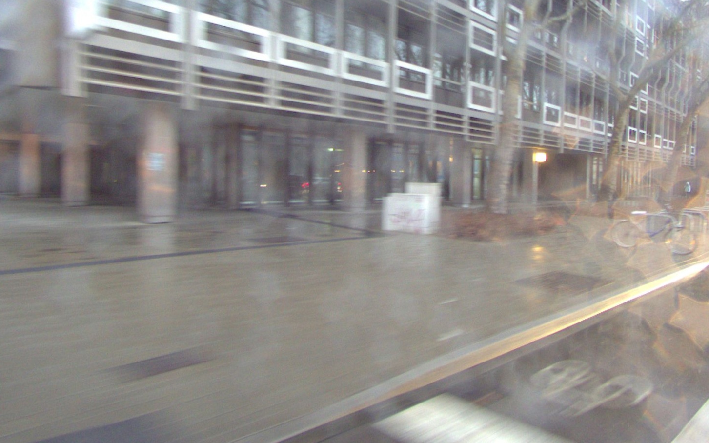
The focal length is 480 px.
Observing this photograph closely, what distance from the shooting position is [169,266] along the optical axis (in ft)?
24.3

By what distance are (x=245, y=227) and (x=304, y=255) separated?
4.39m

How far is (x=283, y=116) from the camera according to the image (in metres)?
15.4

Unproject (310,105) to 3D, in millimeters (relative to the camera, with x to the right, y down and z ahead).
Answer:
(-1428, -3642, 15524)

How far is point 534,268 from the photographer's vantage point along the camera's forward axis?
26.4 feet

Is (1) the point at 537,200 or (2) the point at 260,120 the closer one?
(2) the point at 260,120

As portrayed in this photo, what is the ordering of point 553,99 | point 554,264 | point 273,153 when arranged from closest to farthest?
point 554,264, point 553,99, point 273,153

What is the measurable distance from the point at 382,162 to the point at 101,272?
20.9 meters

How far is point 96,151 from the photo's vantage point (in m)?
27.7

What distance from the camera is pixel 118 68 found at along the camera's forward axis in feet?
34.3

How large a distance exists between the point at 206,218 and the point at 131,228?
2639 millimetres

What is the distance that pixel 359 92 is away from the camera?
15.6 metres

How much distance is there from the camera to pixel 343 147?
59.2 feet

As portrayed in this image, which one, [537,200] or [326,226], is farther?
[537,200]

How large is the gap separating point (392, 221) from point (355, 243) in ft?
10.8

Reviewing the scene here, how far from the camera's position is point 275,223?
44.0ft

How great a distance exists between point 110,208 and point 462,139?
50.6 feet

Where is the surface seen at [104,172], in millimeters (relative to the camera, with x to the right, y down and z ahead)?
(-14026, -2641, 26933)

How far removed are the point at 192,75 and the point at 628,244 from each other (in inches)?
436

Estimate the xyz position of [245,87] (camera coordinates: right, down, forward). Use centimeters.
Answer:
(-316, -374, 1377)

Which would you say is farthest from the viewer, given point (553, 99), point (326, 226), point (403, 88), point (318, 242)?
point (553, 99)

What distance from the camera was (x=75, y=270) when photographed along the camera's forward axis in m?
6.92

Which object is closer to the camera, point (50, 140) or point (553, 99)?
point (50, 140)
